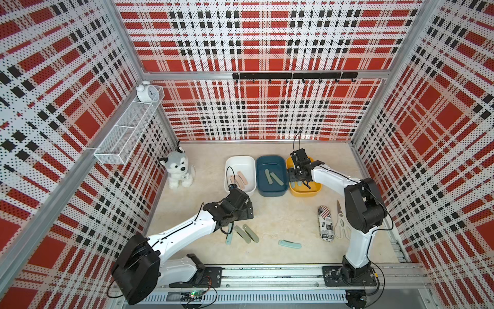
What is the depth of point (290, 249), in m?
0.826
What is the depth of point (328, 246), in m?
0.835
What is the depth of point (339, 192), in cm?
58.8
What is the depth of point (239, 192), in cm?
65.7
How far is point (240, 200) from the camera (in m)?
0.658
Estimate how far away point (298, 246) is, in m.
0.826
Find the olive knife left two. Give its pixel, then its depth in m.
(255, 239), 0.845 m
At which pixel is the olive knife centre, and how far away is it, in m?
(267, 172), 1.076 m
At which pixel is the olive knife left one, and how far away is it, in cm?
(246, 237), 85.2 cm
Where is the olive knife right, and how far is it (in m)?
(281, 182), 1.030 m
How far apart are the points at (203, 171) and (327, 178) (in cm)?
72.4
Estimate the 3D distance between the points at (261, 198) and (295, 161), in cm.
29.9
